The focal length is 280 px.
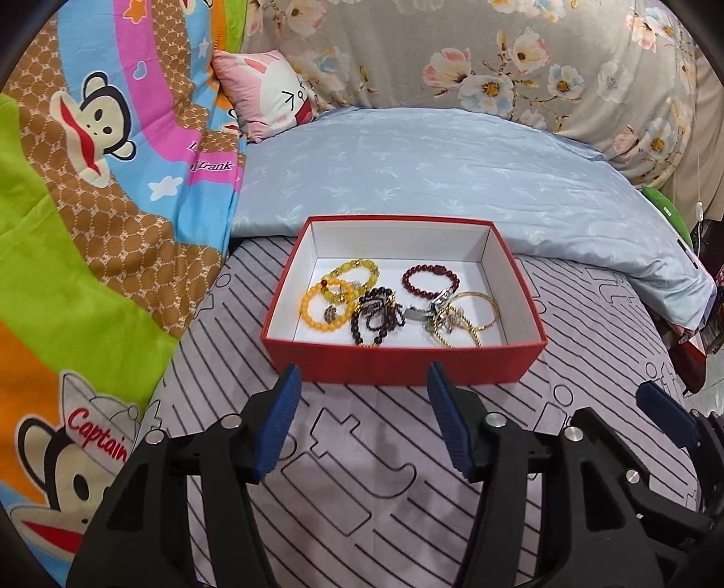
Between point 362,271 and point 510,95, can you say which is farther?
point 510,95

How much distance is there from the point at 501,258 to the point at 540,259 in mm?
127

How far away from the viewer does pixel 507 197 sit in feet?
1.379

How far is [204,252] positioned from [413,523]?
0.407 m

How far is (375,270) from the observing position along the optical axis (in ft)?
1.112

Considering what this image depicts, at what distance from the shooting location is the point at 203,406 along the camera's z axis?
21.9 cm

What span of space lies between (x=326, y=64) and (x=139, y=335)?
1045mm

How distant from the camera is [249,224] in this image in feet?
1.249

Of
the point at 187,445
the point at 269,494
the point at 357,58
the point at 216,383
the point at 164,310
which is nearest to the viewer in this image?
the point at 187,445

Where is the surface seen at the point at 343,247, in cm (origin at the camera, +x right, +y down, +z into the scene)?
(-2.4, -6.0, 35.4)

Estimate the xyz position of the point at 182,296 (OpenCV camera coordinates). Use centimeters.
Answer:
(-26.1, 0.3, 34.3)

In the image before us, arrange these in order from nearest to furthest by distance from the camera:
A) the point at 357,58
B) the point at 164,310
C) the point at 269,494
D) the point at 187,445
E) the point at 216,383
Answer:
the point at 187,445 < the point at 269,494 < the point at 216,383 < the point at 164,310 < the point at 357,58

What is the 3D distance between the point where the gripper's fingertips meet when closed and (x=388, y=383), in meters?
0.115

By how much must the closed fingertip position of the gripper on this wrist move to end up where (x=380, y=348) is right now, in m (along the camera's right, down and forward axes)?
(0.013, 0.003, 0.062)

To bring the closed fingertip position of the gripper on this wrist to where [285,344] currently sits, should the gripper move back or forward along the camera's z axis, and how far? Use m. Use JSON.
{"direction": "forward", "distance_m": 0.069}

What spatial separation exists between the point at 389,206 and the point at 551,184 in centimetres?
41.7

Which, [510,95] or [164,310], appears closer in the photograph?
[164,310]

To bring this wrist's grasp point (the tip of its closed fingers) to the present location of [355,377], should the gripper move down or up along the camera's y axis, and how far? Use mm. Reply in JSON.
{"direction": "down", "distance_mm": 36}

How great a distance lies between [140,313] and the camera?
10.40 inches

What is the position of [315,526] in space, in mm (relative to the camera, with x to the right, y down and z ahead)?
(-35, 175, 153)

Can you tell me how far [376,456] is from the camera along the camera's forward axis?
0.195m

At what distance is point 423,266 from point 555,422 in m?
0.238

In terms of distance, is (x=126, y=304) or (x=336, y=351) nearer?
(x=336, y=351)

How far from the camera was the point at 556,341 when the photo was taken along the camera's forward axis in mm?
257

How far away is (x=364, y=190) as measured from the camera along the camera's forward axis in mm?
425

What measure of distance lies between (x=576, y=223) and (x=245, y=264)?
549mm

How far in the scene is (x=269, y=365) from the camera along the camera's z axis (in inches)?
10.02
